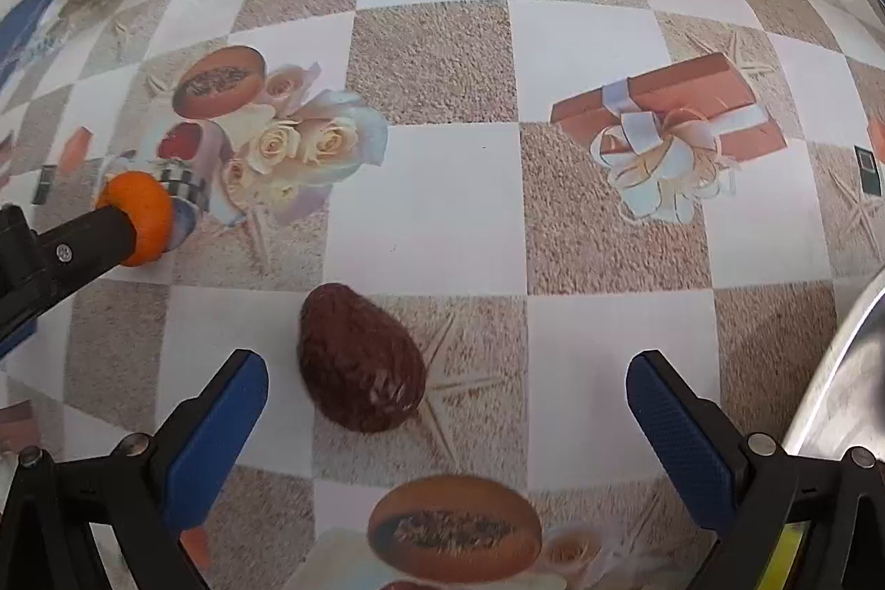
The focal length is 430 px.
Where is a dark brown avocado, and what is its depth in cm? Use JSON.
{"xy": [359, 366], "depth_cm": 9.7}
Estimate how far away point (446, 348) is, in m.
0.127
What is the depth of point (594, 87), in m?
0.149
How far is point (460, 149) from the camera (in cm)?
14.7
